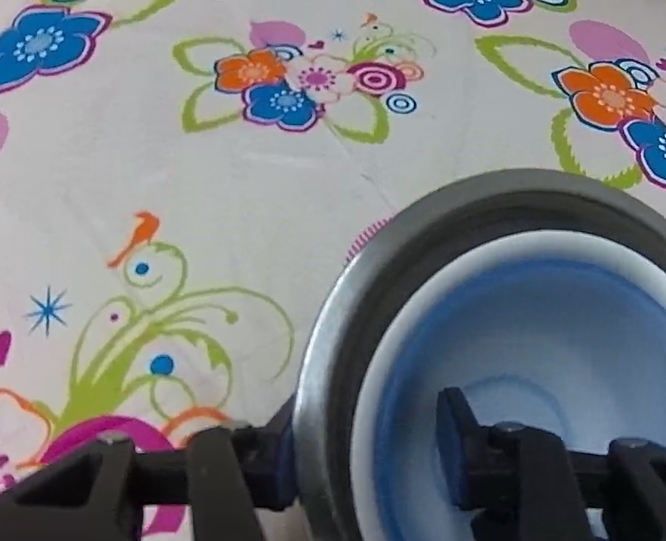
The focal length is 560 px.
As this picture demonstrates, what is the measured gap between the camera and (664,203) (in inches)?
10.34

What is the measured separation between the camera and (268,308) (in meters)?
0.214

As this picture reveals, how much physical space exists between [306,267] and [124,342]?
78 millimetres

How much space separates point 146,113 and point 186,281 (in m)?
0.103

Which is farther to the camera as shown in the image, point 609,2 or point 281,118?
point 609,2

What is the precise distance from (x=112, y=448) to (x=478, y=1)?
36.5 cm

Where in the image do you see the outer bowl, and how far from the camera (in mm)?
(530,191), 143 mm

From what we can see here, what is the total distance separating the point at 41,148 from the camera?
0.819 ft

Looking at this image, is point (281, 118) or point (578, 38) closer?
point (281, 118)

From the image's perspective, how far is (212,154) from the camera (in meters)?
0.254

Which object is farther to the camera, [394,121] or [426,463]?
[394,121]

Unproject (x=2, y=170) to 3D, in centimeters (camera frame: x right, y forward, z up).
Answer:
(-16.5, 24.0, 4.8)

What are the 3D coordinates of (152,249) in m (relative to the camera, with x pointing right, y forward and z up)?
(-0.075, 0.224, 0.009)

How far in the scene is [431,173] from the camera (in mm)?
257

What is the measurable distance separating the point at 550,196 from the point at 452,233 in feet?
0.103

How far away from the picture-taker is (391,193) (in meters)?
0.249

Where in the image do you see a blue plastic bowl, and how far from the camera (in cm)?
[545,361], 16.0 cm

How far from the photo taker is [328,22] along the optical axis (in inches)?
12.53

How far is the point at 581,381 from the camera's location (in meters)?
0.161
